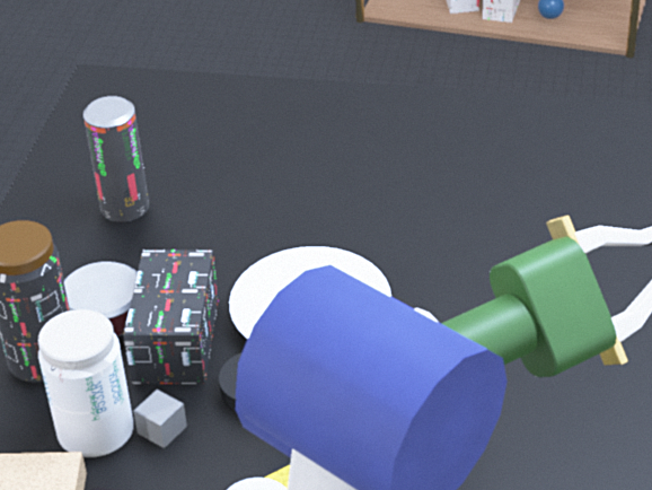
distance camera to the box near (35, 484): 1.28 m.
real distance the point at (121, 439) to the box near (35, 484): 0.09 m.
est. distance the point at (24, 419) to the point at (260, 160): 0.44 m.
range to the point at (414, 446): 0.73 m.
farther one between the point at (121, 439) and the point at (520, 291): The point at (121, 439).
the point at (258, 267) depth from viewpoint: 1.51 m.
depth reading for the point at (24, 419): 1.38 m.
foreground pick, the point at (260, 160) vs the point at (305, 285): The point at (305, 285).
